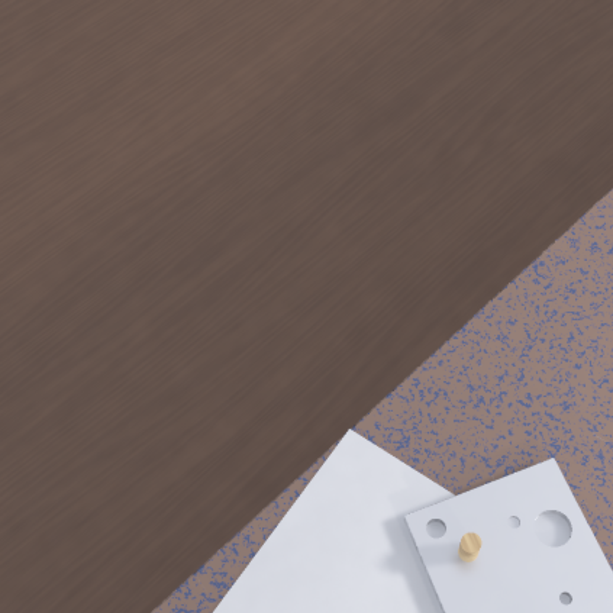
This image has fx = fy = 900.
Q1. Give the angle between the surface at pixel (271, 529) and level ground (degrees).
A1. 5°.

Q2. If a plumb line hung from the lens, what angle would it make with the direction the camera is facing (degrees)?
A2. 31°.

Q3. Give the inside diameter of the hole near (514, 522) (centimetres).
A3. 1 centimetre.

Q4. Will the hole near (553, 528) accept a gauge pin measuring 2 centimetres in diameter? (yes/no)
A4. Yes.

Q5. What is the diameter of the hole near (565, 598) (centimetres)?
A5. 1 centimetre.

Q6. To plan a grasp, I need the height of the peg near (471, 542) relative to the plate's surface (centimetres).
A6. 3 centimetres.

